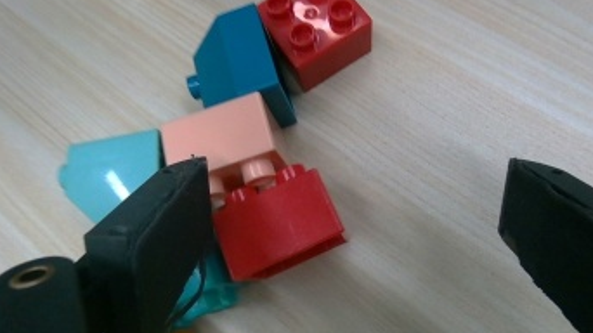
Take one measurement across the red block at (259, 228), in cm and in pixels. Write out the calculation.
Real span ~ 3.2 cm
Edges: (221, 246), (328, 197)
Span in pixels = sqrt((328 - 221)**2 + (246 - 197)**2) = 118 px
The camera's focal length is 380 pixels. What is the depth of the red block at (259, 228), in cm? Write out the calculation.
Distance from the camera = focal length * real span / span in pixels = 380 * 3.2 / 118 = 10.3 cm
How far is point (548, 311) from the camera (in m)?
0.114
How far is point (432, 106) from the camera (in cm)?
13.8
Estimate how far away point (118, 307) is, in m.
0.062
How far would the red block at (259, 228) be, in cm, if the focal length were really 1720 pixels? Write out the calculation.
Distance from the camera = focal length * real span / span in pixels = 1720 * 3.2 / 118 = 46.6 cm
